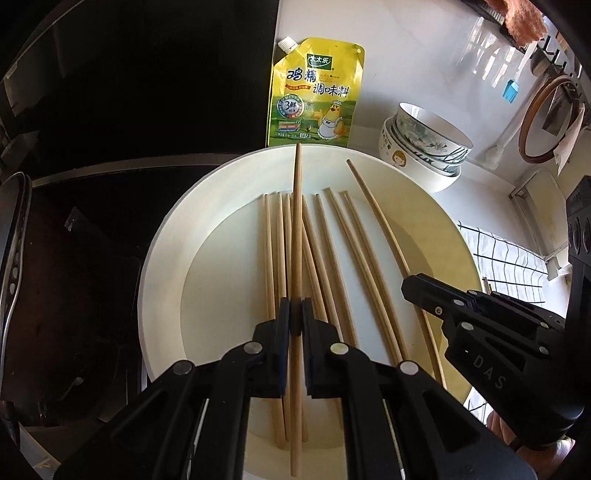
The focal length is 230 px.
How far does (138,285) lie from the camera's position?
19.2 centimetres

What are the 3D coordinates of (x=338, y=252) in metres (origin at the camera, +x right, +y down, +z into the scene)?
(0.042, 0.005, 0.219)

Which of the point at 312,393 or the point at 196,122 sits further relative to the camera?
the point at 196,122

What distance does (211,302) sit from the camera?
0.18m

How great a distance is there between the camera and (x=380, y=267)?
0.22 metres

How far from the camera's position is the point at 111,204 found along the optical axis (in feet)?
0.77

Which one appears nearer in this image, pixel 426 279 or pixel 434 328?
pixel 426 279

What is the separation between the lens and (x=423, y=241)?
231 millimetres

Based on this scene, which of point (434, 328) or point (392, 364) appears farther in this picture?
point (434, 328)

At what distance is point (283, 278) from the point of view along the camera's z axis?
194 mm

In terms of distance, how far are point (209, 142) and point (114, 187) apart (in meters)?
0.16

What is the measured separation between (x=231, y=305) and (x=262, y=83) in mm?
228

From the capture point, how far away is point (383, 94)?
27.1 centimetres

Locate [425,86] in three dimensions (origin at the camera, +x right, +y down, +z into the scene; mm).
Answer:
(204, -253, 243)

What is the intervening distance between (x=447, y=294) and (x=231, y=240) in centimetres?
18.4

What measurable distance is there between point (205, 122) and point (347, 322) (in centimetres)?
27.5

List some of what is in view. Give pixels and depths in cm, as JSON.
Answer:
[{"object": "cream basin", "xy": [162, 258], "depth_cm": 14.6}]

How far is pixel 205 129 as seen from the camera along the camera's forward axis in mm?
244
